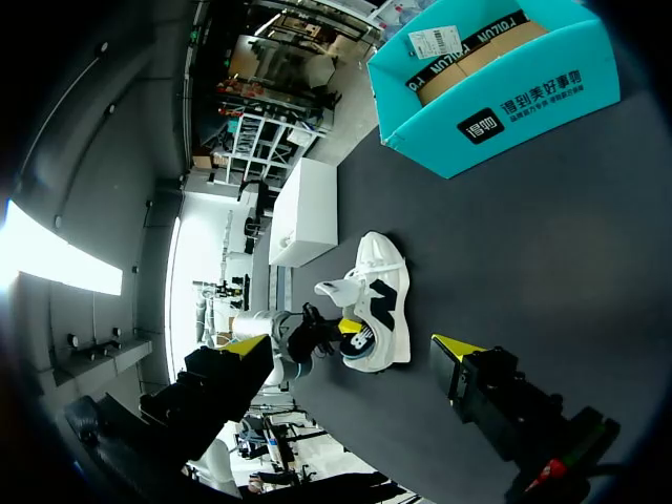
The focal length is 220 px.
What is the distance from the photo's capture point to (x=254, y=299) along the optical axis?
2.252 metres

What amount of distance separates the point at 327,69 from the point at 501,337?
520.4 cm

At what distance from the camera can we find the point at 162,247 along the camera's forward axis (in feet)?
11.586

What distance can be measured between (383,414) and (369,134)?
776 millimetres

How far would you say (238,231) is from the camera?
4.372 metres

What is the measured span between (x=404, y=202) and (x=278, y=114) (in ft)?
10.739

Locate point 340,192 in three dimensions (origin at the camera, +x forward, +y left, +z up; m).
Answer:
(0.715, 0.037, 0.221)

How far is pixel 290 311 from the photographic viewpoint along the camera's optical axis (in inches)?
41.66

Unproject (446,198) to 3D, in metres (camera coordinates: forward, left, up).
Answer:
(0.362, -0.171, 0.107)

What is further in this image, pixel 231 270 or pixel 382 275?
pixel 231 270

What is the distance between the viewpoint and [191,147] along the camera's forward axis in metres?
3.578

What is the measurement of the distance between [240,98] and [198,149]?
216.7 centimetres

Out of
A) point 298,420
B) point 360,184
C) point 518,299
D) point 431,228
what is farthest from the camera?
point 298,420

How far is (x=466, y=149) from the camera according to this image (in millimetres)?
272

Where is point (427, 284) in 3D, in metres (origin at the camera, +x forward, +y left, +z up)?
(0.385, -0.139, -0.047)

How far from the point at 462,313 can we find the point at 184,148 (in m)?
5.588

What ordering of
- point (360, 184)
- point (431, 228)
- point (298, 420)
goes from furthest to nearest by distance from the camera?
point (298, 420)
point (360, 184)
point (431, 228)

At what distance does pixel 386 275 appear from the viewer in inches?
16.25

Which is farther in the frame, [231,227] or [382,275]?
[231,227]

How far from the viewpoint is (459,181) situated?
0.339 m

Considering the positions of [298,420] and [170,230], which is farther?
[170,230]

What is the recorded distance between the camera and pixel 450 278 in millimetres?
344

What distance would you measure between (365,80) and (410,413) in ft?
11.274
